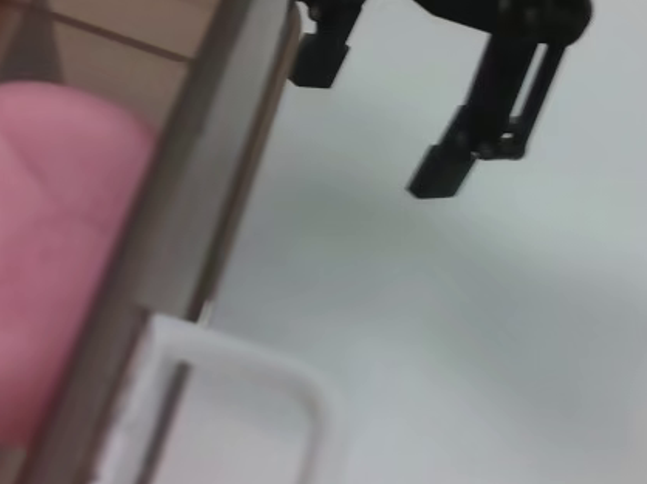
How far does the camera sit from the white loop handle near (237, 477), in centimetres? Roughly is fine. Don't use digits.
Forty centimetres
What is the depth value of the spot at (610, 238), in centimetres? Roughly is fine. Don't use digits.
Forty-five centimetres
i need the depth for the spot at (510, 211)
Give it in centimetres. Roughly is fine. Don't use digits.
Forty-five centimetres
Range to the spot at (480, 229), in centimetres? Roughly is fine. Don't use digits.
Forty-four centimetres
What's farther from the viewpoint: the spot at (225, 439) or the spot at (623, 122)?
The spot at (623, 122)
